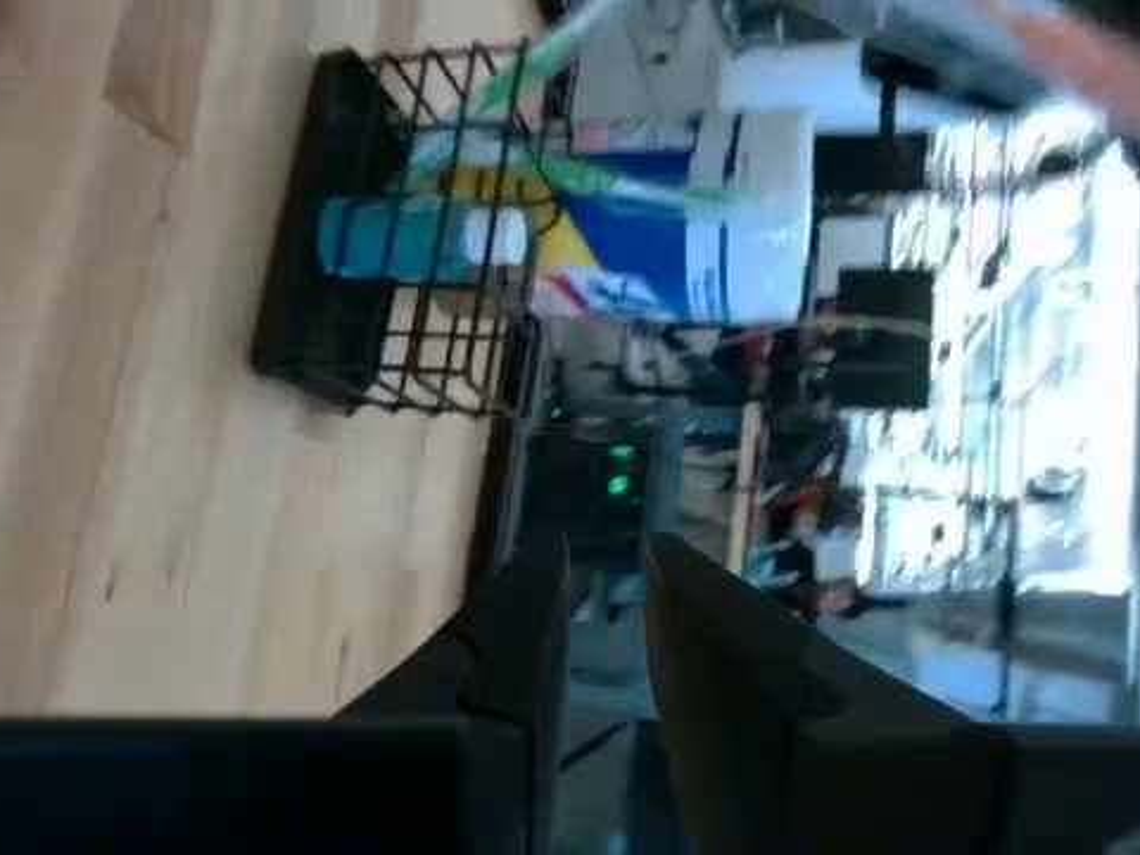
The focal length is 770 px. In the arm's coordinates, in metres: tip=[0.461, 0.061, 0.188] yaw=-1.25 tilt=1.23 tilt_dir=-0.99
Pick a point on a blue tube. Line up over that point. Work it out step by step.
Blue tube: pixel (395, 238)
Going straight down, the gripper lands: left of the picture
Error right in the picture ~ 0.189 m
Error up in the picture ~ 0.075 m
Picture right, in the arm's axes = (cos(yaw), sin(yaw)) = (cos(-1.25), sin(-1.25)) = (0.315, -0.949)
Picture up, in the arm's axes = (-sin(yaw), cos(yaw)) = (0.949, 0.315)
Move = error right * picture right + error up * picture up = 0.189 * (0.315, -0.949) + 0.075 * (0.949, 0.315) = (0.131, -0.156) m
Goal = tip + move = (0.461, 0.061) + (0.131, -0.156) = (0.592, -0.095) m
Distance to move = sqrt(0.131**2 + (-0.156)**2) = 0.204 m
Already lined up (within 0.02 m)? 0.204 >= 0.02, so no
